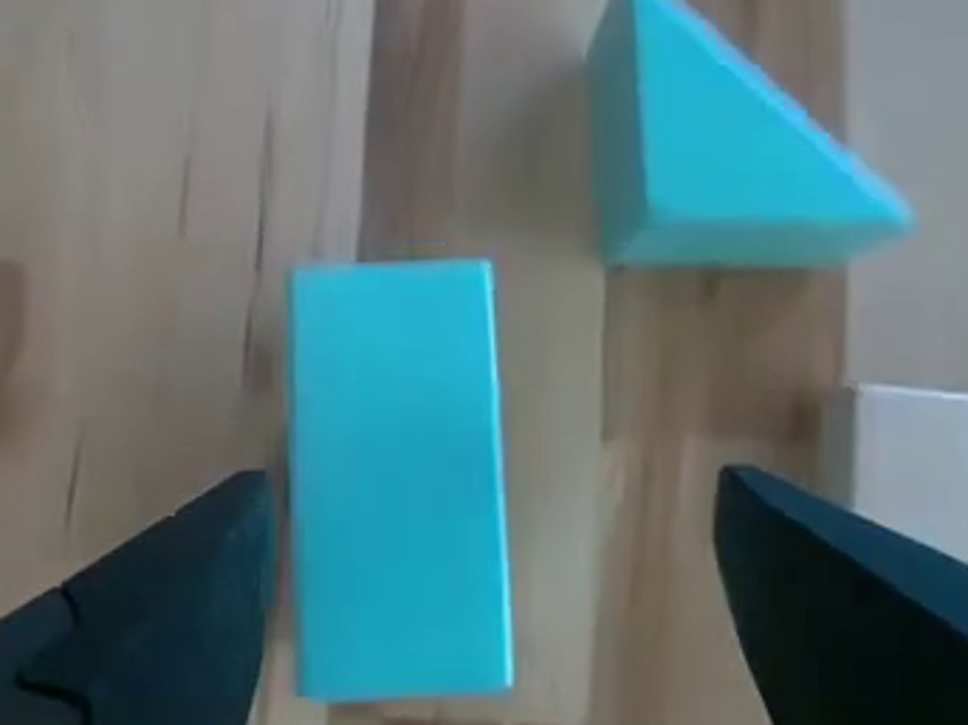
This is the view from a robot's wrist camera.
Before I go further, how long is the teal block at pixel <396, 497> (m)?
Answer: 0.059
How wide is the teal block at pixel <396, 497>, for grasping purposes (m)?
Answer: 0.029
